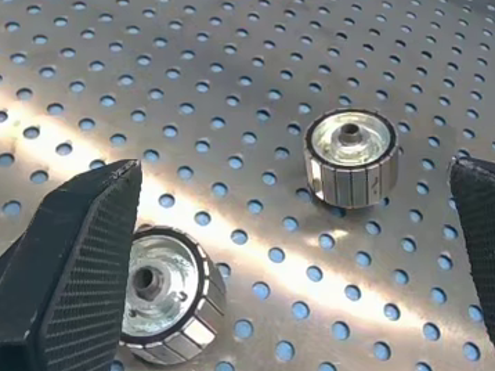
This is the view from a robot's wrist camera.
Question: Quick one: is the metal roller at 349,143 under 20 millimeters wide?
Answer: no

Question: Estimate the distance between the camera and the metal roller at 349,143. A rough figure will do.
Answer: roughly 229 millimeters

